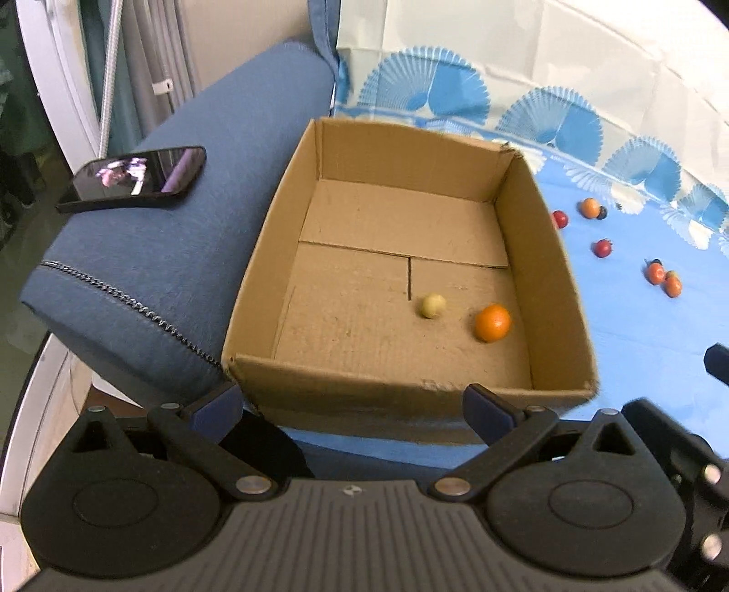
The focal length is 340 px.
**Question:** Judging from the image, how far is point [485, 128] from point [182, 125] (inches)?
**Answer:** Just about 23.2 inches.

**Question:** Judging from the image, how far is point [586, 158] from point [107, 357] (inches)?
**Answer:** Just about 36.1 inches.

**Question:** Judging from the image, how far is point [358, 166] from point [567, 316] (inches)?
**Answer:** Just about 13.2 inches.

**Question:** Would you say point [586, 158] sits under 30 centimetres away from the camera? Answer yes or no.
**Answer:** no

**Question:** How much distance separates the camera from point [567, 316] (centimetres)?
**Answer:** Estimated at 26.6 centimetres.

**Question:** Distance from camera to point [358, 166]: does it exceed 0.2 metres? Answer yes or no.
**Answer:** yes

